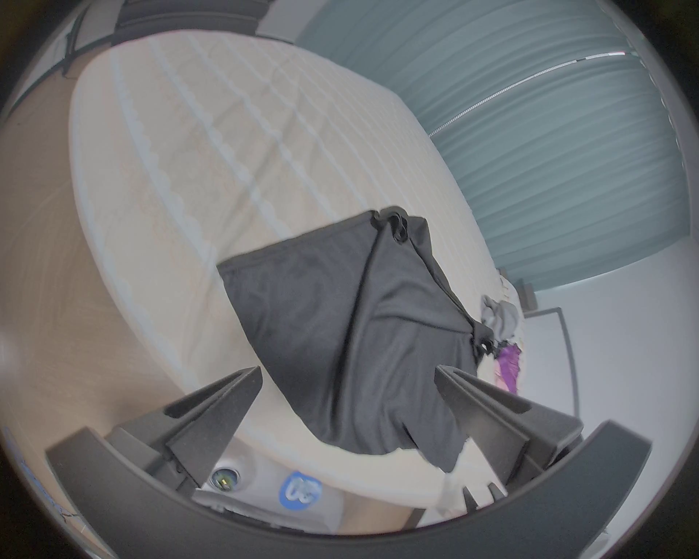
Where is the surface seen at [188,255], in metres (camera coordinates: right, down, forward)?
(-0.128, -0.019, 0.121)

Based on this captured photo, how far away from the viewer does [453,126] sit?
1.02 m

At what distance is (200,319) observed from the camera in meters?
0.12

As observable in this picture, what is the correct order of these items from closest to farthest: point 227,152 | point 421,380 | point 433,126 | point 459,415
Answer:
point 459,415
point 227,152
point 421,380
point 433,126

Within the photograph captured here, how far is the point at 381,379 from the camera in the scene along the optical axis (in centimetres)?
20.6

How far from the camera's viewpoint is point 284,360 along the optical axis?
0.15 m

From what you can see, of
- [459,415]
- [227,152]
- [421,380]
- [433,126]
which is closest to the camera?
[459,415]

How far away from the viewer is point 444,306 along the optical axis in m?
0.37

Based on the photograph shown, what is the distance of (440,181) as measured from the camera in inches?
27.22

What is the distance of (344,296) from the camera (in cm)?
20.6

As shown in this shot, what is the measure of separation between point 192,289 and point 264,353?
0.253ft

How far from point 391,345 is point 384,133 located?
0.54 meters

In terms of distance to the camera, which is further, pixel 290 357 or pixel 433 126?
pixel 433 126

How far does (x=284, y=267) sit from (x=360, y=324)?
0.319ft

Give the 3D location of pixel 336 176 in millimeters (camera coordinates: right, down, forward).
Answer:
(-18, -152, 256)

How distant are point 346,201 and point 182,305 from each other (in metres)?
0.23

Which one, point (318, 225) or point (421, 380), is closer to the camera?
point (318, 225)

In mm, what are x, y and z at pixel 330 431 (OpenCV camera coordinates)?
(-18, 145, 150)

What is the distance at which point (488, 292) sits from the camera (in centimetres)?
75.6

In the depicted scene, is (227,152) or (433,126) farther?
(433,126)

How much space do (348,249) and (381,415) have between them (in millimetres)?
206

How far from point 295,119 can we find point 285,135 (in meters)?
0.05

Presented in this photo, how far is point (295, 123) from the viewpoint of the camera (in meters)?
0.23
